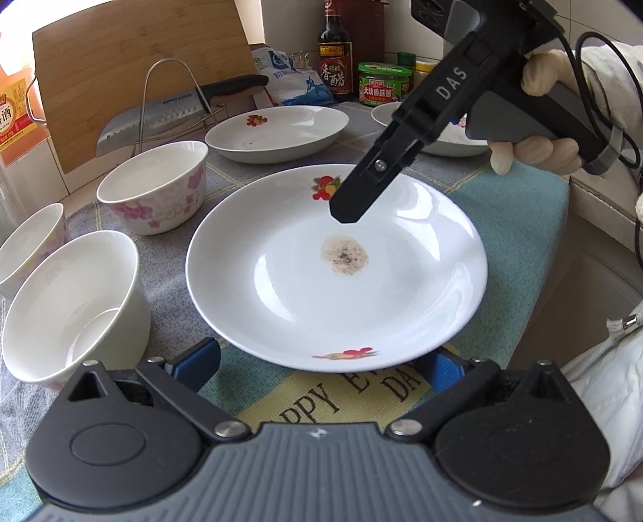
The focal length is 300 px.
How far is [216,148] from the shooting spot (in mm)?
293

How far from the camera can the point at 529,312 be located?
163 mm

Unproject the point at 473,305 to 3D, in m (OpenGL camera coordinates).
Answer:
(0.074, -0.017, -0.129)

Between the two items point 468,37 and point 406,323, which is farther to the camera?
point 406,323

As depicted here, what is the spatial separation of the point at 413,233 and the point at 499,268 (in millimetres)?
71

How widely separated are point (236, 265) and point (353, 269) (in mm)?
75

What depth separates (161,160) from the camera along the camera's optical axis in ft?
0.864

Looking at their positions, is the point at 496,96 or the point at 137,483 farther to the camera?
the point at 496,96

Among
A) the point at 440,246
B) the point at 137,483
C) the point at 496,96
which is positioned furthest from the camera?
the point at 440,246

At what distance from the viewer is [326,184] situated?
0.240m

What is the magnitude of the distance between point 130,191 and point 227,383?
0.218 metres

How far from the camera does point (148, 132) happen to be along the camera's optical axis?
346mm

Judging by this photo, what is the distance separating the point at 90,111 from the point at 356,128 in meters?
0.387

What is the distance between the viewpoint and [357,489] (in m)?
0.042

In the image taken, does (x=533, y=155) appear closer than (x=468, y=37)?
No

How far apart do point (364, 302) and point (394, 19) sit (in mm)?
658

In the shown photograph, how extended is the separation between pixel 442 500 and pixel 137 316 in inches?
5.87

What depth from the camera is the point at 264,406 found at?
135mm

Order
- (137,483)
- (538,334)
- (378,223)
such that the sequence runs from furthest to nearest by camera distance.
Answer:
(538,334) → (378,223) → (137,483)

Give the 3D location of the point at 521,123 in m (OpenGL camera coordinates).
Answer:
(0.127, 0.092, -0.140)

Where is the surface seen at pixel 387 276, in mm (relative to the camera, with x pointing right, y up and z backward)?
(43, -5, -184)

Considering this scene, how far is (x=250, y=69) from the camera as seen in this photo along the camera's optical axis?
0.426 m

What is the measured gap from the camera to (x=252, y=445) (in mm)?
53
